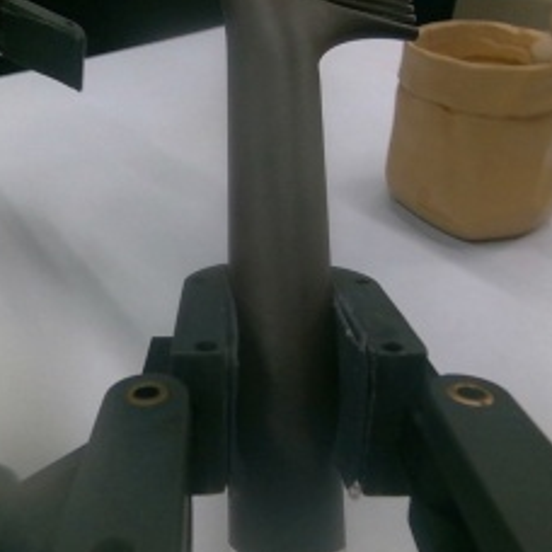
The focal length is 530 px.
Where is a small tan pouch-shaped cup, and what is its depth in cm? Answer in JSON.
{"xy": [480, 161], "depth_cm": 21.9}
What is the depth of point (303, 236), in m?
0.080
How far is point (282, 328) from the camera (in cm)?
7.8
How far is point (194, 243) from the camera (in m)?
0.260
